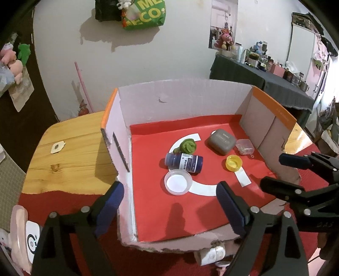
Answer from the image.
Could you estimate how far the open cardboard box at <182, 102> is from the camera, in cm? The depth is 23.7 cm.
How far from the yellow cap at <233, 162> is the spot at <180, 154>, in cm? About 10.0 cm, straight-line.
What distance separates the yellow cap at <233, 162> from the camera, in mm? Approximately 211 mm.
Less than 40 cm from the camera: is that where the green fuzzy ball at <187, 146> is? yes
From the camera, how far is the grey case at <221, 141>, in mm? About 229 mm.
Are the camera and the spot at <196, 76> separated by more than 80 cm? yes
